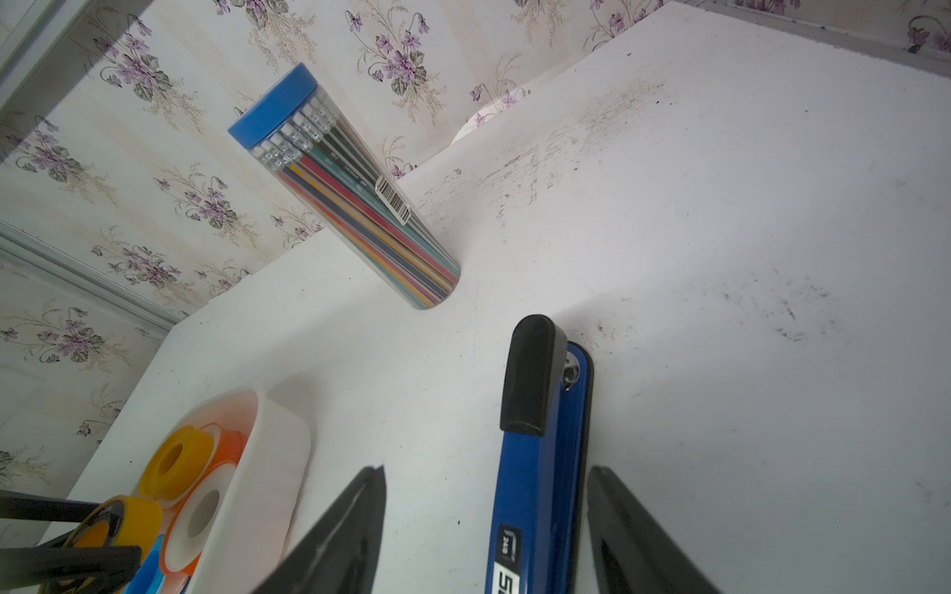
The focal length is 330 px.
Operator: Is the yellow roll at pixel column 176, row 465 sitting left or right of the fingertips?
Robot: left
